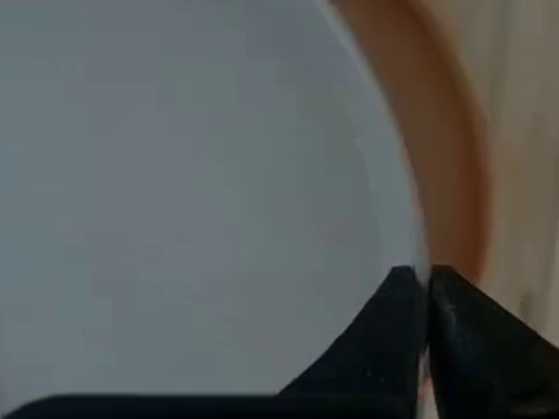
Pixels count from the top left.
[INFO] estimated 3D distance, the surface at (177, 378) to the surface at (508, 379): 11.5 centimetres
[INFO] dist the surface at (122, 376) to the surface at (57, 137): 6.9 centimetres
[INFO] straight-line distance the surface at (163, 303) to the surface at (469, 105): 12.9 centimetres
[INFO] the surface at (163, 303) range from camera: 15.5 centimetres
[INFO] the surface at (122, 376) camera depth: 16.5 centimetres
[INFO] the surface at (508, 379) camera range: 6.0 centimetres
